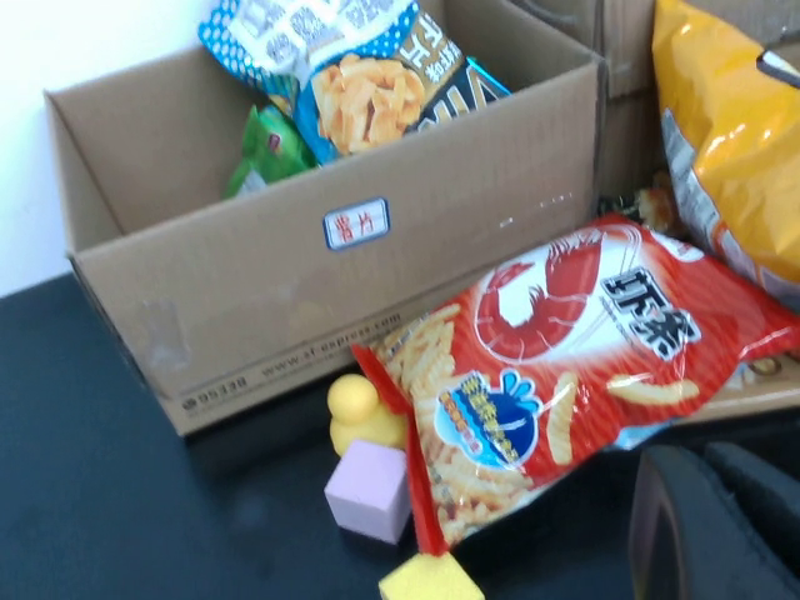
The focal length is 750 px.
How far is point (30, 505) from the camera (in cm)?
46.7
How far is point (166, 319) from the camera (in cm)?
41.3
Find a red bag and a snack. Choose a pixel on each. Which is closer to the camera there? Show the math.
Red bag: pixel (563, 376), depth ~ 36.8 cm
Snack: pixel (356, 75), depth ~ 49.6 cm
Comparison: 36.8 < 49.6
Closer to the camera: red bag
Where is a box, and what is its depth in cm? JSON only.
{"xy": [251, 314], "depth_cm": 43.6}
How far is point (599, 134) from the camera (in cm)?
46.3
